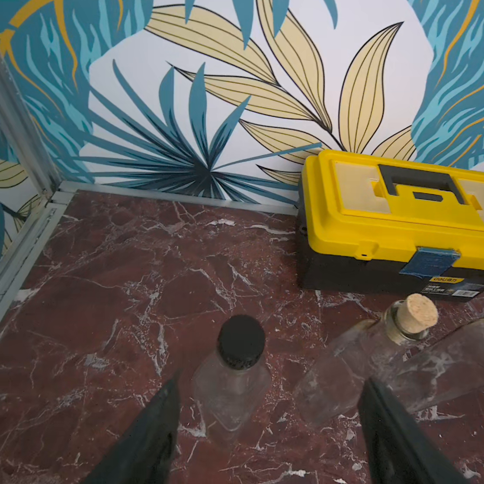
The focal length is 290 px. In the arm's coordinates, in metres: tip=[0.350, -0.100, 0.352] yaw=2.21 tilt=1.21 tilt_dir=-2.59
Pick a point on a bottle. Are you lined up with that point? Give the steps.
Bottle: pixel (362, 354)
Spot straight below the gripper: (209, 471)
Error right in the picture ≈ 0.109 m
Error up in the picture ≈ 0.062 m
Picture right, in the arm's axes = (cos(yaw), sin(yaw)) = (cos(2.21), sin(2.21)) = (-0.597, 0.803)
Picture up, in the arm's axes = (-sin(yaw), cos(yaw)) = (-0.803, -0.597)
Move = error right × picture right + error up × picture up = 0.109 × (-0.597, 0.803) + 0.062 × (-0.803, -0.597) = (-0.115, 0.051) m
New position = tip + move = (0.350, -0.100) + (-0.115, 0.051) = (0.235, -0.049) m
Distance to move = √((-0.115)² + 0.051²) = 0.126 m
Lined up (within 0.02 m)? 0.126 ≥ 0.02, so no
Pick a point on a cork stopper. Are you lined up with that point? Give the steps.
Cork stopper: pixel (417, 315)
Spot straight below the gripper: (209, 471)
Error right in the picture ≈ 0.116 m
Error up in the picture ≈ 0.063 m
Picture right, in the arm's axes = (cos(yaw), sin(yaw)) = (cos(2.21), sin(2.21)) = (-0.597, 0.803)
Picture up, in the arm's axes = (-sin(yaw), cos(yaw)) = (-0.803, -0.597)
Move = error right × picture right + error up × picture up = 0.116 × (-0.597, 0.803) + 0.063 × (-0.803, -0.597) = (-0.120, 0.056) m
New position = tip + move = (0.350, -0.100) + (-0.120, 0.056) = (0.230, -0.044) m
Distance to move = √((-0.120)² + 0.056²) = 0.132 m
Lined up (within 0.02 m)? 0.132 ≥ 0.02, so no
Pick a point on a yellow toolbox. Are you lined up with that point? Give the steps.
Yellow toolbox: pixel (402, 226)
Spot straight below the gripper: (209, 471)
Error right in the picture ≈ 0.214 m
Error up in the picture ≈ 0.231 m
Picture right, in the arm's axes = (cos(yaw), sin(yaw)) = (cos(2.21), sin(2.21)) = (-0.597, 0.803)
Picture up, in the arm's axes = (-sin(yaw), cos(yaw)) = (-0.803, -0.597)
Move = error right × picture right + error up × picture up = 0.214 × (-0.597, 0.803) + 0.231 × (-0.803, -0.597) = (-0.313, 0.034) m
New position = tip + move = (0.350, -0.100) + (-0.313, 0.034) = (0.037, -0.066) m
Distance to move = √((-0.313)² + 0.034²) = 0.315 m
Lined up (within 0.02 m)? 0.315 ≥ 0.02, so no
